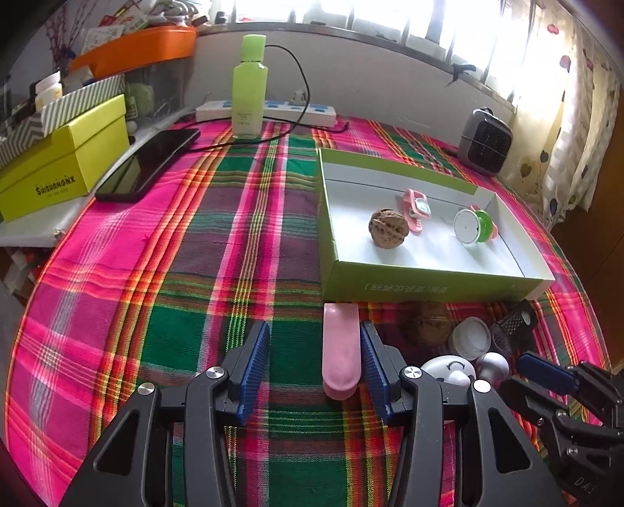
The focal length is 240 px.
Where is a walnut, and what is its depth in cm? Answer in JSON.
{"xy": [389, 229], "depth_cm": 16.6}
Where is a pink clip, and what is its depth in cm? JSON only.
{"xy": [412, 213], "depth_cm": 20.6}
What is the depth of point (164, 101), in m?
0.35
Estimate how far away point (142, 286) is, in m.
0.13
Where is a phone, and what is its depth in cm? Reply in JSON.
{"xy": [135, 176], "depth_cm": 19.6}
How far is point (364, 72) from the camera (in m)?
0.44
